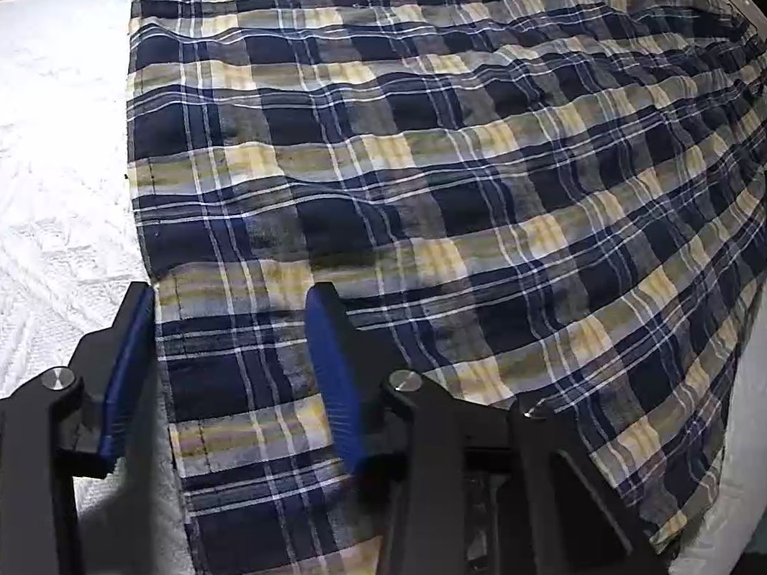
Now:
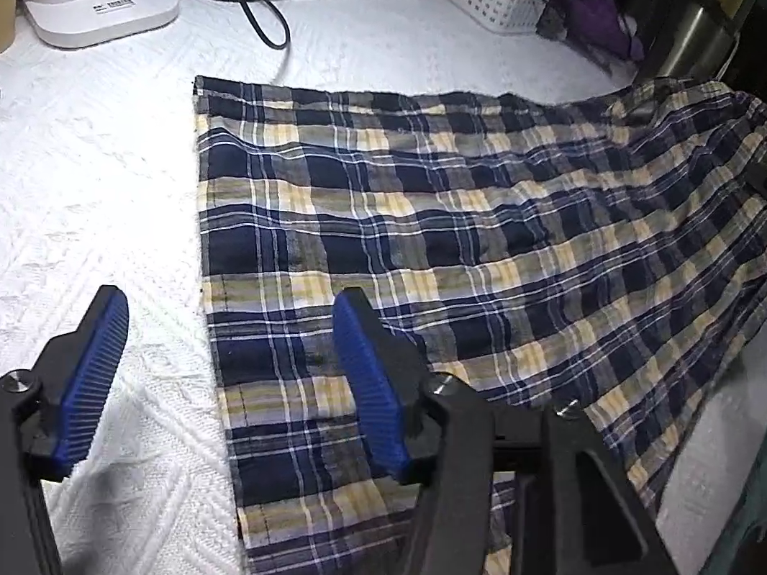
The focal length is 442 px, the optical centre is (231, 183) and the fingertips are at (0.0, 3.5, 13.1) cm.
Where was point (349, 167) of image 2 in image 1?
[296, 43]
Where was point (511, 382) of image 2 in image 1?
[522, 262]
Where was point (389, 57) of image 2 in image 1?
out of view
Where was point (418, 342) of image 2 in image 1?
[391, 217]
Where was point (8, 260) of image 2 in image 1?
out of view
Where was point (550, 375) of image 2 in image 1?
[573, 253]
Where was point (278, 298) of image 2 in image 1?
[213, 176]
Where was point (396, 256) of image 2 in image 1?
[356, 123]
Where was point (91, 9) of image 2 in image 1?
out of view
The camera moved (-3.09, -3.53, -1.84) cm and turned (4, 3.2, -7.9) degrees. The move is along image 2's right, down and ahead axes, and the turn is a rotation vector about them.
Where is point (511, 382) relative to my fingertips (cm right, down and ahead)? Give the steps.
Same point in image 1: (522, 262)
Lens distortion: too large to triangulate
Depth by eye ≈ 14.0 cm
Right of the camera ≈ 11.4 cm
Down from the camera ≈ 8.1 cm
Offset = (right, down, depth) - fingertips = (11.4, 8.1, 14.0) - (0.0, 3.5, 13.1) = (11.4, 4.6, 0.9) cm
Is that point where the fingertips would close? no
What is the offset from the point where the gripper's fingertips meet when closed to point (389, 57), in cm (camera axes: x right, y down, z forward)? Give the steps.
Same point in image 1: out of view, so can't triangulate
Depth by eye ≈ 29.5 cm
Right of the camera ≈ 11.4 cm
Down from the camera ≈ -9.1 cm
Offset = (right, down, depth) - fingertips = (11.4, -9.1, 29.5) - (0.0, 3.5, 13.1) = (11.4, -12.6, 16.4) cm
Is that point where the fingertips would close? no
